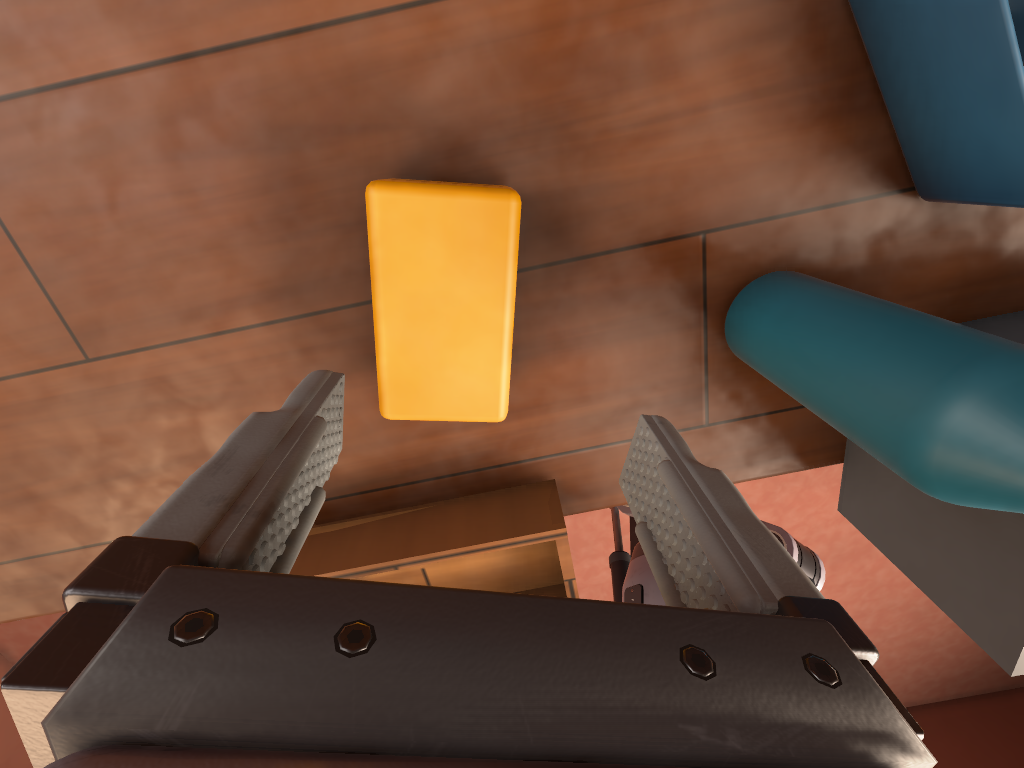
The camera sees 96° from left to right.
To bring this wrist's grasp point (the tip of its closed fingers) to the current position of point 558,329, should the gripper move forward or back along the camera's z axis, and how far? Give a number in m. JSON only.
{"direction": "forward", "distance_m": 0.131}

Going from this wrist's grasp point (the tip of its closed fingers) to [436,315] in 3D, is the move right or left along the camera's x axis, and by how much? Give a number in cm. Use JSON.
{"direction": "left", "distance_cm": 3.0}

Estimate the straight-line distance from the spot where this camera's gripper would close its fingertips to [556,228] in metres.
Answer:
0.151

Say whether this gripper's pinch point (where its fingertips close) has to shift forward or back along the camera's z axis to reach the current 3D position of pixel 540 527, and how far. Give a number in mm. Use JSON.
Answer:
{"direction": "forward", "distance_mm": 137}

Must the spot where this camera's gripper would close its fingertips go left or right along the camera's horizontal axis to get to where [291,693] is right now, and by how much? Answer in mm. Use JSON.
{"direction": "left", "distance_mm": 16}

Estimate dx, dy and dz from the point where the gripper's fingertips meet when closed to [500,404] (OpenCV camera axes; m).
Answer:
(0.001, -0.005, 0.095)

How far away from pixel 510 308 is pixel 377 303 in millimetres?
64

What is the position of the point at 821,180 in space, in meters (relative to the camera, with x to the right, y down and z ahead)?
(0.171, -0.113, 0.256)

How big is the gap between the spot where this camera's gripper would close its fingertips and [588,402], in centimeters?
16.4

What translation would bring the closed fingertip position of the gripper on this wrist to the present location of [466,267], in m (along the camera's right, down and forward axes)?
(-0.015, -0.070, 0.063)

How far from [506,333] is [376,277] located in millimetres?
67

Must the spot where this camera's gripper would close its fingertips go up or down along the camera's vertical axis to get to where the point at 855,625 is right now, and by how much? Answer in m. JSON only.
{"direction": "down", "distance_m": 0.027}

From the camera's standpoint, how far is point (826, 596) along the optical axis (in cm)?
154.9

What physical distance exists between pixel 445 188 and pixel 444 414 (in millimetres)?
112

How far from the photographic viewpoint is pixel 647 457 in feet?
0.468

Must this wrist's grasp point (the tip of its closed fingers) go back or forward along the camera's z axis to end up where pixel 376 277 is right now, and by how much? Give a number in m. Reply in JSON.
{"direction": "forward", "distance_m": 0.064}

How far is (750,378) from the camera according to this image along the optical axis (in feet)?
1.002

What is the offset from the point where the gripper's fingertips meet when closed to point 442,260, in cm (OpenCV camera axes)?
(-2.6, -7.3, 6.2)

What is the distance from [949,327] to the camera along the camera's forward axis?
0.567 feet

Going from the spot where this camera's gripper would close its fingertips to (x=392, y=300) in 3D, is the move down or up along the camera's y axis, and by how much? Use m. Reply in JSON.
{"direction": "up", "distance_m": 0.055}
